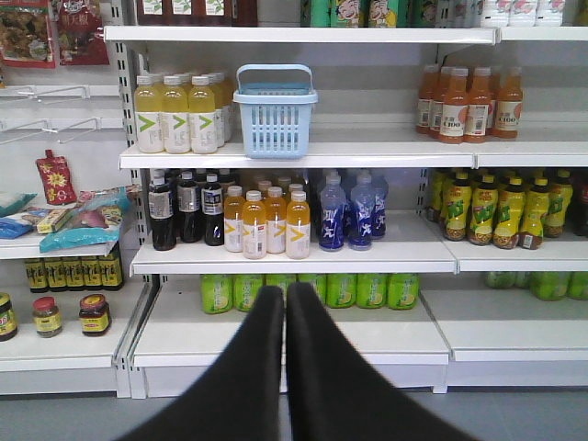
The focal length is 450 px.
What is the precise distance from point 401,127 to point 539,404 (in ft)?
2.93

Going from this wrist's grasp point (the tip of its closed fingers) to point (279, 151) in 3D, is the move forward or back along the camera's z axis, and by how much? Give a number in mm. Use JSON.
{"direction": "forward", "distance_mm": 966}

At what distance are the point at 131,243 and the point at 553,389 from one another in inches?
54.98

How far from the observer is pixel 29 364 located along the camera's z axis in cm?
123.6

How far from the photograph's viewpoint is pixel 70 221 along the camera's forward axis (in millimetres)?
1295

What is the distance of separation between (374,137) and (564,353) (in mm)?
801

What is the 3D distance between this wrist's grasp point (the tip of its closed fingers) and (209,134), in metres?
1.02

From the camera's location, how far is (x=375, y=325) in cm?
138.3

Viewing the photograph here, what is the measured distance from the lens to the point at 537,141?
1.26 meters

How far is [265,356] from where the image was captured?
0.08 metres

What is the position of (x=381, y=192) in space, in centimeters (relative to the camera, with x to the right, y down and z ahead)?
(28.6, -2.9, 132.2)

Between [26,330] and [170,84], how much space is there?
0.85 metres

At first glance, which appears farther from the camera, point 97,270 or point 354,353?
point 97,270

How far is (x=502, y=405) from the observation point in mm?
1287

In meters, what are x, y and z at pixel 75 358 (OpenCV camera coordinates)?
(-0.564, 0.424, 1.245)

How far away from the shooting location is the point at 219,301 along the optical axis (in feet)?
4.64

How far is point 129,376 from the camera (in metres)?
1.29

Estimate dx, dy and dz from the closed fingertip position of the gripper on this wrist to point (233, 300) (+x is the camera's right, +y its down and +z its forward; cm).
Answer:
(-15.9, 28.4, 133.1)

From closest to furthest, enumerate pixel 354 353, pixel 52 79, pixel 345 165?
pixel 354 353 < pixel 345 165 < pixel 52 79

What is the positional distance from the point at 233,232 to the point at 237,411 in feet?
3.92

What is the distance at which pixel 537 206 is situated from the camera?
1.25m

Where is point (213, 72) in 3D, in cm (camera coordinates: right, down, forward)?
(-19.2, -35.8, 124.6)

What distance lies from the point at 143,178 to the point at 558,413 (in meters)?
1.39

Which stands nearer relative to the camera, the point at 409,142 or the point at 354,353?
the point at 354,353

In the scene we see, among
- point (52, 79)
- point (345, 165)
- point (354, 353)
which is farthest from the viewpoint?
point (52, 79)

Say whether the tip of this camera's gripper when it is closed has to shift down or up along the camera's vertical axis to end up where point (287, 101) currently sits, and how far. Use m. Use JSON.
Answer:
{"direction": "up", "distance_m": 0.255}

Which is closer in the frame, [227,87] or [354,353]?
[354,353]
